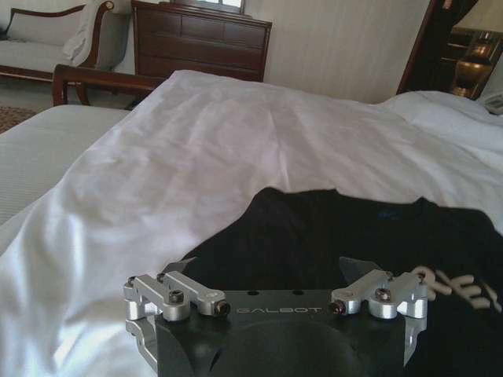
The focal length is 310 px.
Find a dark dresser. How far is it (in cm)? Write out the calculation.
Pixel: (177, 37)
Opposite edges: (134, 37), (267, 49)
Size in the image = √((267 − 134)² + (49 − 37)²) = 134 px
True size ≈ 112.3 cm
Depth = focal length × true size / size in the image = 310 × 112.3 / 134 = 259.8 cm
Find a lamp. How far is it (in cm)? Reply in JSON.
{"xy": [474, 68], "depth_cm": 204.2}
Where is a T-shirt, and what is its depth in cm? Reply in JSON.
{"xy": [287, 243], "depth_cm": 40.1}
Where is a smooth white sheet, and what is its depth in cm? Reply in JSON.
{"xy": [182, 165], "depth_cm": 59.6}
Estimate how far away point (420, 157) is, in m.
0.829
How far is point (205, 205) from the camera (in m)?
0.484
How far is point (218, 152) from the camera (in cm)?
67.9
